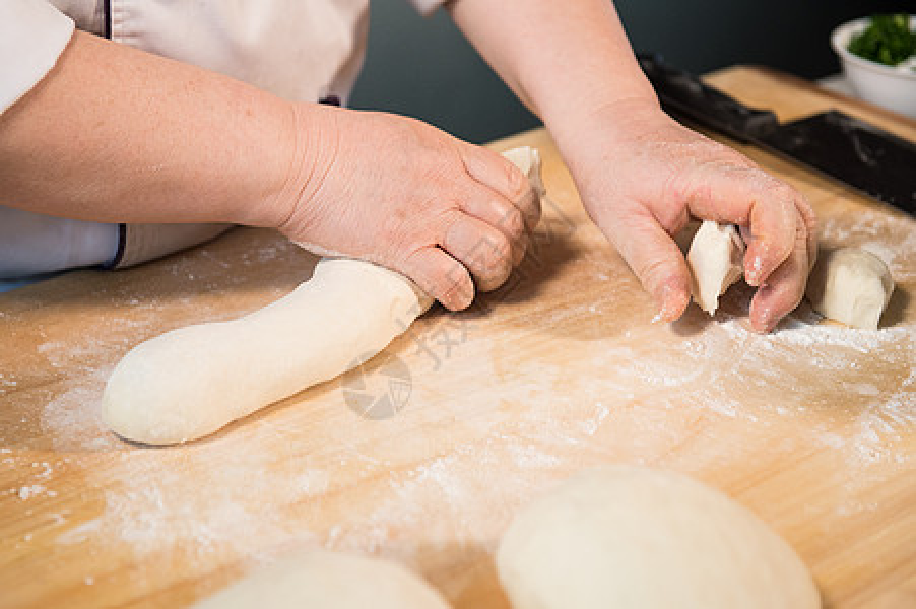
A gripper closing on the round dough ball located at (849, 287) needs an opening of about 4 cm.
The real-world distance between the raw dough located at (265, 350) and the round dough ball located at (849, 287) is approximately 26 cm.
